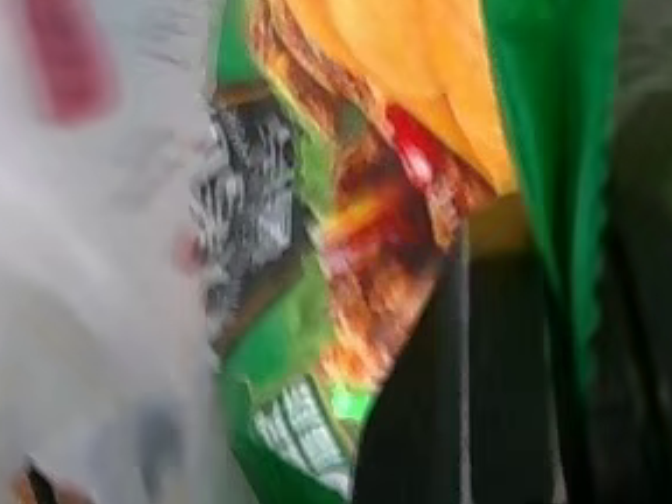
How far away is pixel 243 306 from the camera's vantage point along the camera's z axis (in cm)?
14.8

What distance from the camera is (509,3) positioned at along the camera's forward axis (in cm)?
7.6

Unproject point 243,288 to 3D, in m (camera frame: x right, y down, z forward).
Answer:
(-0.014, 0.005, 0.148)

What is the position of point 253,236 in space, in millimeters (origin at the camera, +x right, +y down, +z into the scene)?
(-12, -3, 145)

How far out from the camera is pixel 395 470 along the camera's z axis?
65 millimetres

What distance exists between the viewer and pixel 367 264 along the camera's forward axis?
0.12 m

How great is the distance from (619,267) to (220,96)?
93 millimetres

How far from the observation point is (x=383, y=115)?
11.2 centimetres

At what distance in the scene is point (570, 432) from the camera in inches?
2.60

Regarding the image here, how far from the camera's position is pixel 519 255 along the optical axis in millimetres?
75

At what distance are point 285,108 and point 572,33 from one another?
0.06 m

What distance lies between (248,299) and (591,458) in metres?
0.09

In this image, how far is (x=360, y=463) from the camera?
0.217 ft

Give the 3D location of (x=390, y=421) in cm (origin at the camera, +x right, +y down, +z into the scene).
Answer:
(0.4, 1.2, 6.7)

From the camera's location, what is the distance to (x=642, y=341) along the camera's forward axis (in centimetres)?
6.6

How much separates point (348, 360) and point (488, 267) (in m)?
0.06

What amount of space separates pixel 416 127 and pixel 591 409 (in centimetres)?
4.8
